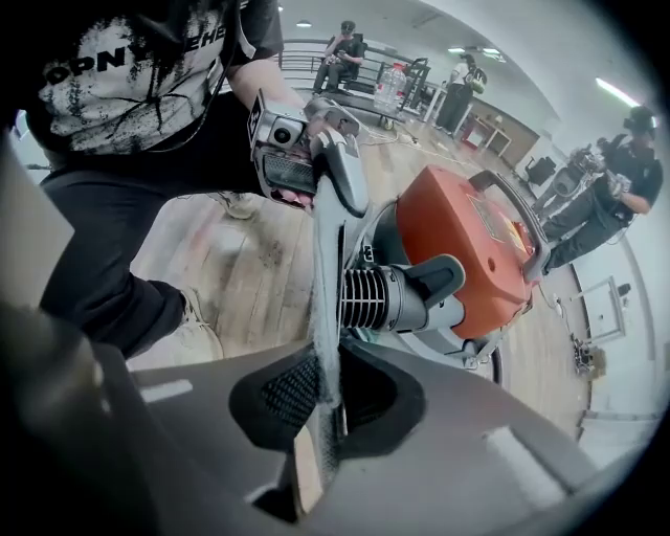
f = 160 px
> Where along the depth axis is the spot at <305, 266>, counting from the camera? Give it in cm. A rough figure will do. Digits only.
55
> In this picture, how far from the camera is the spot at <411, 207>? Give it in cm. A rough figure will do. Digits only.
17
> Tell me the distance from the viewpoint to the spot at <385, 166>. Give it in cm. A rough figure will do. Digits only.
93
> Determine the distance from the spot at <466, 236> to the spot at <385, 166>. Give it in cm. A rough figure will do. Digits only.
104
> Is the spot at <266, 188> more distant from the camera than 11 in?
nope
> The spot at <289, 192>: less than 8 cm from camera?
nope
